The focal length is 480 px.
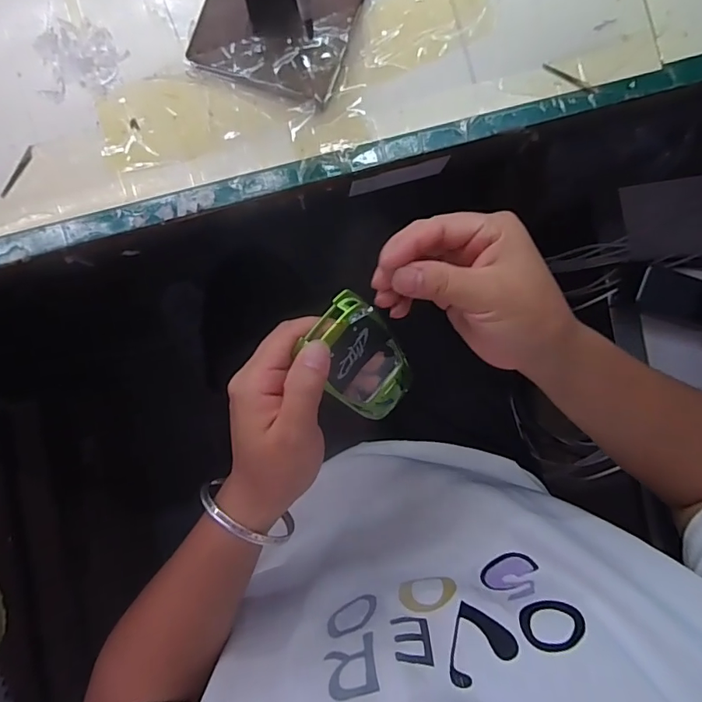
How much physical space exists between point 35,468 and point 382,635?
0.642 meters

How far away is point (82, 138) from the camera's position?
334mm

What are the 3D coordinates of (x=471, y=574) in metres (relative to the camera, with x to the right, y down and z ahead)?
(0.078, 0.146, 0.312)

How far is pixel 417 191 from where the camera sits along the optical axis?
35.09 inches

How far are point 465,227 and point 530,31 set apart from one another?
0.204m

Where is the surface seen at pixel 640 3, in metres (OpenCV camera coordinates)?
(0.208, -0.250, 0.347)

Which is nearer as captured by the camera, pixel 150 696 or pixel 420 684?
pixel 420 684

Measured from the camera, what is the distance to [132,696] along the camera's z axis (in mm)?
294

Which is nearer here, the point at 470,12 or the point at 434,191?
the point at 470,12

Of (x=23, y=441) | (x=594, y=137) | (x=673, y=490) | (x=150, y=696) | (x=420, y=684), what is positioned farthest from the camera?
(x=594, y=137)

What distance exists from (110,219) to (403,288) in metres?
0.218

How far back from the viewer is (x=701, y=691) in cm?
20.8

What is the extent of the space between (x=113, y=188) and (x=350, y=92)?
178 mm

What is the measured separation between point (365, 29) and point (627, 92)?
19.3 centimetres

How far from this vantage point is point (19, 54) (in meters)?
0.332

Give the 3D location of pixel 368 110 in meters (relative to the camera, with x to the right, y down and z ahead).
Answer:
(0.012, -0.169, 0.339)

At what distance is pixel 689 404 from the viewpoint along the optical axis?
0.303 meters

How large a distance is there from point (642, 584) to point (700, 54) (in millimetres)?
366

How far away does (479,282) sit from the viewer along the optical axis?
239 millimetres

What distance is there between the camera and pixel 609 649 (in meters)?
0.232

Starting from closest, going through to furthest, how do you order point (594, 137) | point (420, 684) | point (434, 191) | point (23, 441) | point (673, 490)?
point (420, 684), point (673, 490), point (23, 441), point (594, 137), point (434, 191)

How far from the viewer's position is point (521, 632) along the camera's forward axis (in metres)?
0.254

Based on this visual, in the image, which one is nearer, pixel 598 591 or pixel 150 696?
pixel 598 591
